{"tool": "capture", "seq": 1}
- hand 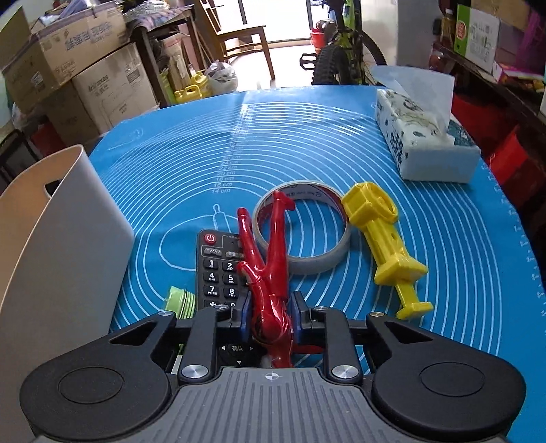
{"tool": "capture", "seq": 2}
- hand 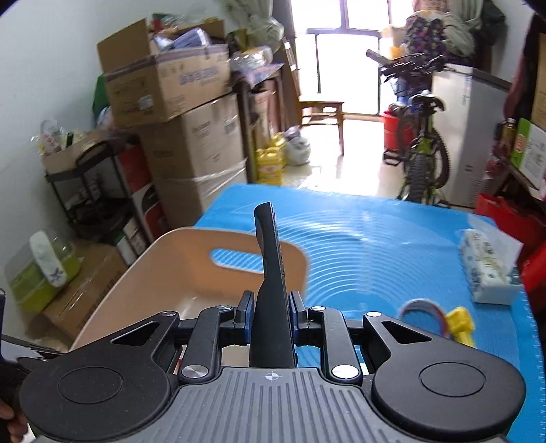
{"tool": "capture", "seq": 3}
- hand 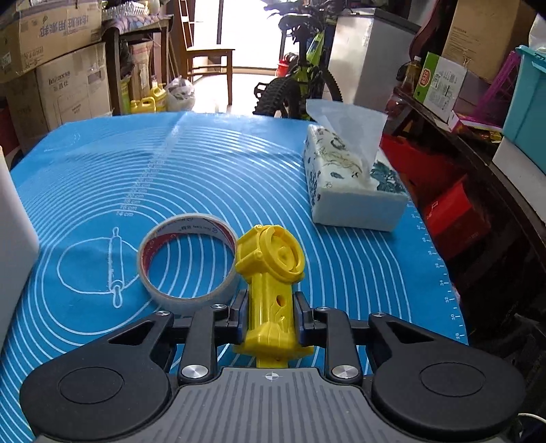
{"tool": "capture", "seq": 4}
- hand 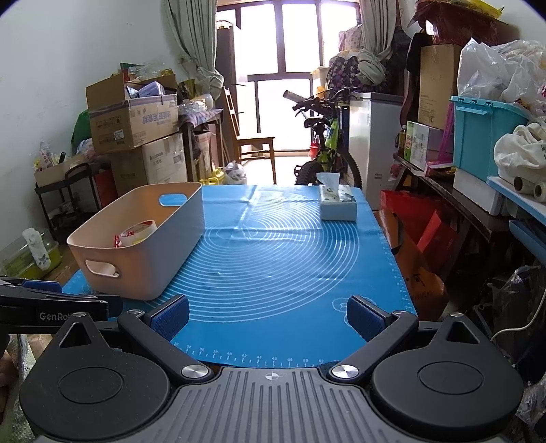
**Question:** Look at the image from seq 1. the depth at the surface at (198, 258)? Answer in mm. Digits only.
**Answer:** 176

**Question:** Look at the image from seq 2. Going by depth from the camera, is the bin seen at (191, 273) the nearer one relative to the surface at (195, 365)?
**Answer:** Nope

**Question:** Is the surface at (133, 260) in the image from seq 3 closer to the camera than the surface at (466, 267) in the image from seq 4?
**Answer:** Yep

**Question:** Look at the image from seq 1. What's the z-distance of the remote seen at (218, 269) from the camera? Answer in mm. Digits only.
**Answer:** 177

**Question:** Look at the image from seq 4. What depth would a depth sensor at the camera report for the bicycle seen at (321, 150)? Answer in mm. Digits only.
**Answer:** 1196

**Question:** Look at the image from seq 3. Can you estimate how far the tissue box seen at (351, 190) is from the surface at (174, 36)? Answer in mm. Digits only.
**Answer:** 1827

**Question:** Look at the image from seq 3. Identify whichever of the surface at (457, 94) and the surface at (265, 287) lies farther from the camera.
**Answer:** surface at (457, 94)

